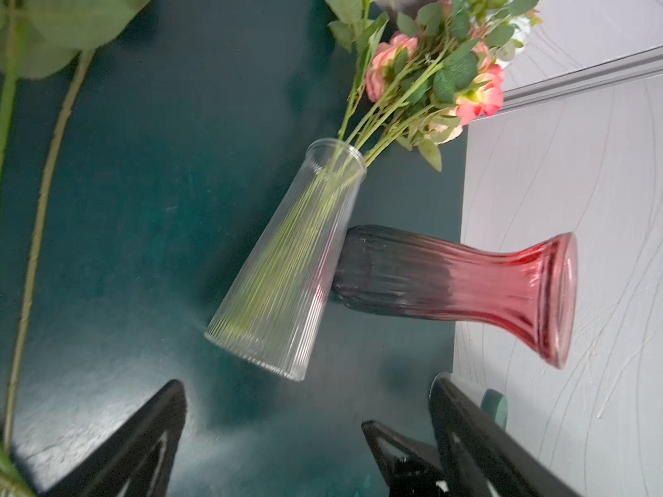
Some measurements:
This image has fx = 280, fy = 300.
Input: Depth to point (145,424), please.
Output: 7.0 cm
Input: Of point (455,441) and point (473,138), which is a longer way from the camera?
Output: point (473,138)
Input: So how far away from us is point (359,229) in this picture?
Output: 33.8 cm
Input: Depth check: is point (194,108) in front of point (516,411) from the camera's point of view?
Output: yes
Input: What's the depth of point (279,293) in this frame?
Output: 21.7 cm
